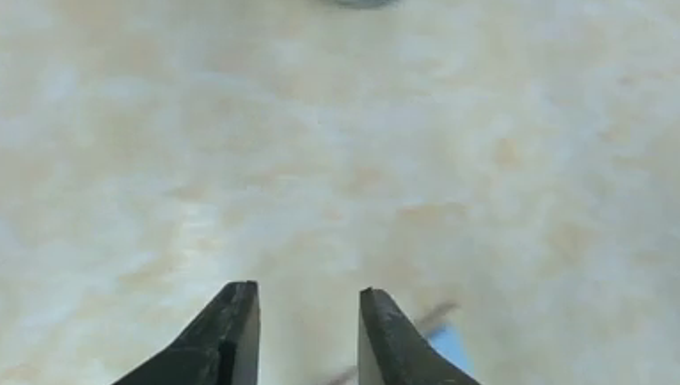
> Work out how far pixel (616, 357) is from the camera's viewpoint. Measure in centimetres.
Roughly 54.2 centimetres
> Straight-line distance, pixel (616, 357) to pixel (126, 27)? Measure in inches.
Roughly 15.6 inches
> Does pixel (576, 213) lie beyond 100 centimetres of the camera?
No
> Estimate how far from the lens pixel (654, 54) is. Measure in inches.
Roughly 23.2 inches
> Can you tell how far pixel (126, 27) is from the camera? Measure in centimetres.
Roughly 36.5 centimetres
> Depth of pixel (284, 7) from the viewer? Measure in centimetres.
Roughly 41.4 centimetres
